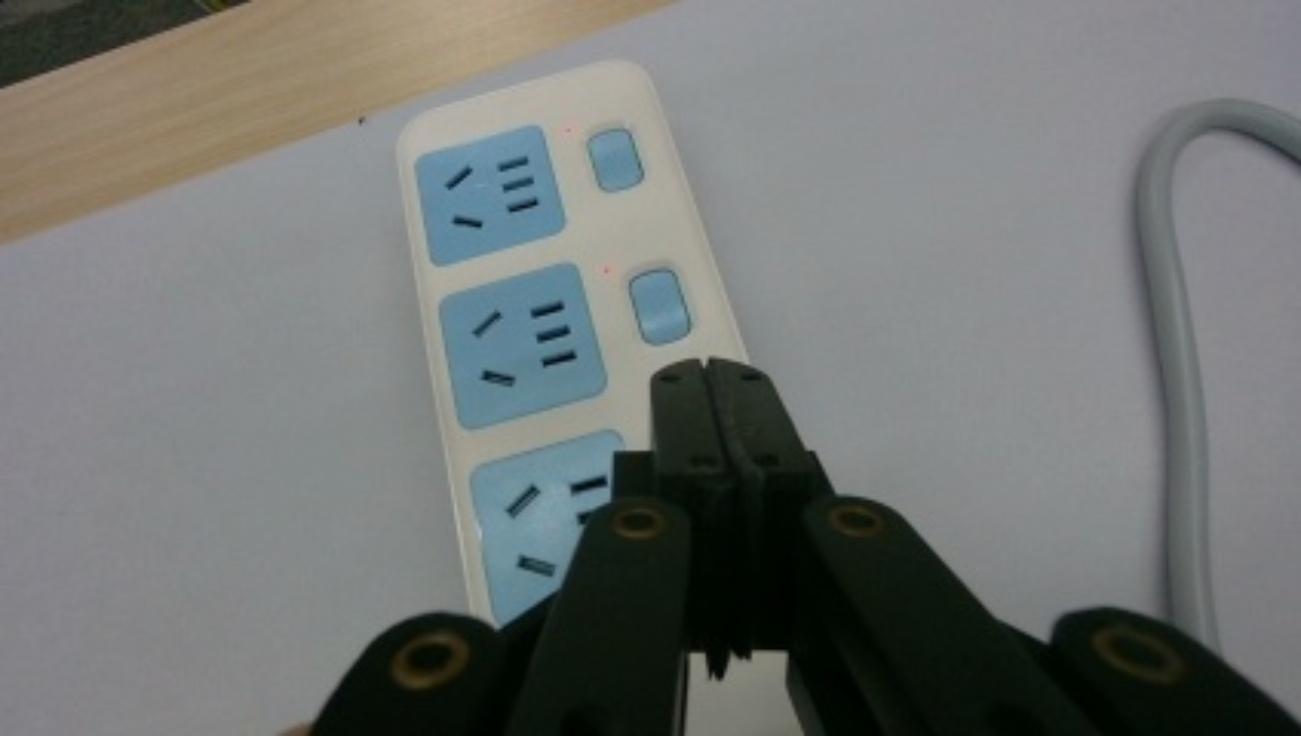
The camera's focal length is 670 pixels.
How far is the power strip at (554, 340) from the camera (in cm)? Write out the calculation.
True size ≈ 6.9 cm
Edge pixels: (431, 362), (730, 311)
Size in pixels = sqrt((730 - 431)^2 + (362 - 311)^2) = 303 px
Distance from the camera = focal length * true size / size in pixels = 670 * 6.9 / 303 = 15.3 cm
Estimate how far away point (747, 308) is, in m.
0.181
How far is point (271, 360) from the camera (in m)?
0.189
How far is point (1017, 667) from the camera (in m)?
0.051
